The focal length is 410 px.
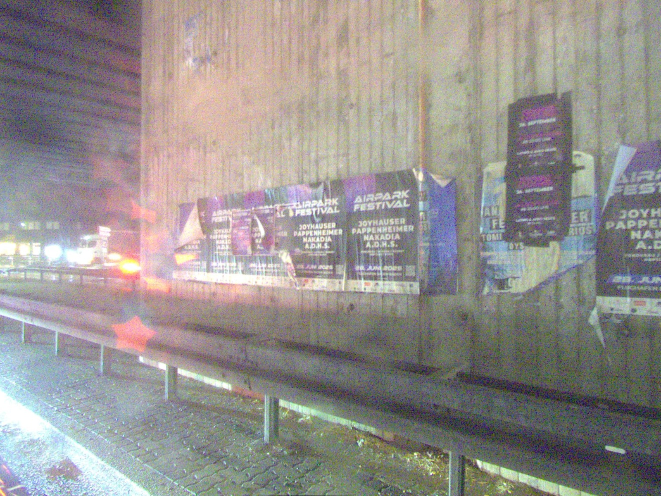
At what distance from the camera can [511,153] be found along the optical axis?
2.48 meters

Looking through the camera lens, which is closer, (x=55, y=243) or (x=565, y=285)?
(x=565, y=285)

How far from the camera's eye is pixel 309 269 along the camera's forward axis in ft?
11.0

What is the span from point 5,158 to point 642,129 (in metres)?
19.0

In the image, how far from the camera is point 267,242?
3.63 metres

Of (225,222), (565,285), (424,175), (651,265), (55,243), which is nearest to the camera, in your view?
(651,265)

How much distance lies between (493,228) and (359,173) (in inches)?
40.4

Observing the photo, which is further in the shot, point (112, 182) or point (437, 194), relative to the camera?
point (112, 182)

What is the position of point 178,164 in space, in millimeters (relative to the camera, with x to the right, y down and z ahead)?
(-1689, -903, 4482)

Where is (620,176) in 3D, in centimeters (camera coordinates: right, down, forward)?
(146, -35, 217)

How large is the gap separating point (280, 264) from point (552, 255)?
203 cm

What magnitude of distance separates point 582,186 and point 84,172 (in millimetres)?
19517

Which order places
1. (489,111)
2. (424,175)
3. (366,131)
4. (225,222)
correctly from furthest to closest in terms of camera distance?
(225,222) → (366,131) → (424,175) → (489,111)

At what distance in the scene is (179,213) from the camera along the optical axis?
14.5 feet

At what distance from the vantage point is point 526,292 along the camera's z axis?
7.87ft

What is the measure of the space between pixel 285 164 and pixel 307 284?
1036 millimetres

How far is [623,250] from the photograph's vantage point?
7.07 feet

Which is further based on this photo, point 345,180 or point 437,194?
point 345,180

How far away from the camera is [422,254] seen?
2.80 meters

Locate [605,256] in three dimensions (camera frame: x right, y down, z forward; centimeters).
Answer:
(141, 4, 219)

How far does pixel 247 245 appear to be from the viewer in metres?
3.78

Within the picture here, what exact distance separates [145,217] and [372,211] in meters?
3.16

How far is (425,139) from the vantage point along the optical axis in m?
2.81
